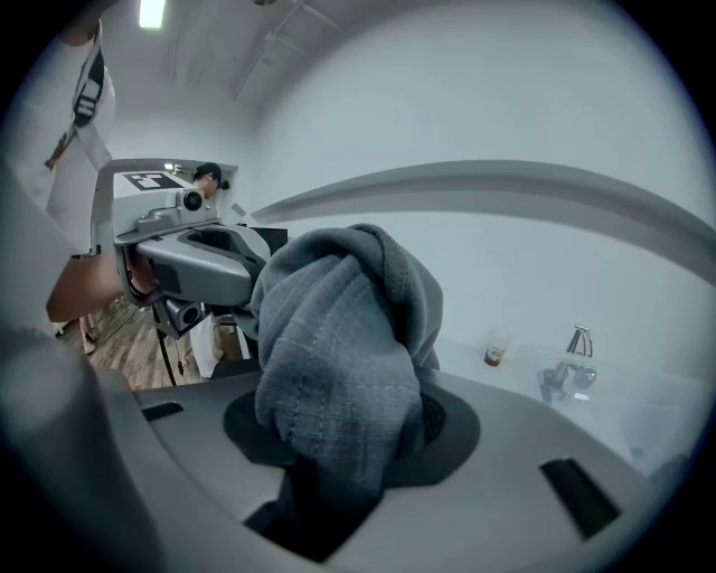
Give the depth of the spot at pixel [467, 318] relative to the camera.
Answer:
approx. 66.0 cm
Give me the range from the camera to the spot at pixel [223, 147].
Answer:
approx. 147.6 cm
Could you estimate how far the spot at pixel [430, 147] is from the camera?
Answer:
approx. 52.2 cm
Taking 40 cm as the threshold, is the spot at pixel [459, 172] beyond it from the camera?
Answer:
yes
